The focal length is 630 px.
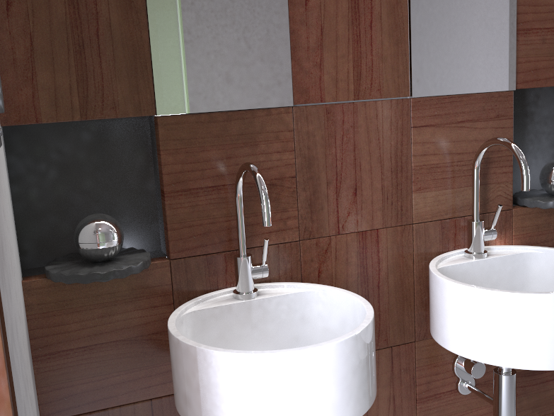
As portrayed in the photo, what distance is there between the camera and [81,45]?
126cm

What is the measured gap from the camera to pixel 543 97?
1857 mm

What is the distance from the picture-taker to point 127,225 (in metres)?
1.46

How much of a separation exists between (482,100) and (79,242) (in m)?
1.06

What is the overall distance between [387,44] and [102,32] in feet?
2.18

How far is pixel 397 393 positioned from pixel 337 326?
397 mm

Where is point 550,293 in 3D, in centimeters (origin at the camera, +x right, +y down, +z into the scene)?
(56, 17, 130)

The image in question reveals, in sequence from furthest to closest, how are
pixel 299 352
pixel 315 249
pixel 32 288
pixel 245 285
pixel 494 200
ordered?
pixel 494 200
pixel 315 249
pixel 245 285
pixel 32 288
pixel 299 352

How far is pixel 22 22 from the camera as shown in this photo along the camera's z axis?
1.21 metres

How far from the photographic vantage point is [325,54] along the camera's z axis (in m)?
1.46

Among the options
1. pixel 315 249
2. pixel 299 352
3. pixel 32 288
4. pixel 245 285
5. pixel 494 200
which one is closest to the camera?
pixel 299 352

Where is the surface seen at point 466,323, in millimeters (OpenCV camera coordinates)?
(414, 252, 1386)

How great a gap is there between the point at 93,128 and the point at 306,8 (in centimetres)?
55

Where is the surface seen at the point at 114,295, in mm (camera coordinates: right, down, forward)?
(-354, 190, 1357)

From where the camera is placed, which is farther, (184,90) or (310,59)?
(310,59)

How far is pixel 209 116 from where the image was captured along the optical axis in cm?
138

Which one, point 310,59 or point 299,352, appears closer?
point 299,352

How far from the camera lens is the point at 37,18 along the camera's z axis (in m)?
1.22

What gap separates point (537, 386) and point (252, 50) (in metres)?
1.28

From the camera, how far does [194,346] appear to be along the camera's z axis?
3.66 feet

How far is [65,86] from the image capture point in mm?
1259

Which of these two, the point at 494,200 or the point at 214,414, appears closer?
the point at 214,414

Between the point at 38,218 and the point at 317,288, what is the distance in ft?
2.12
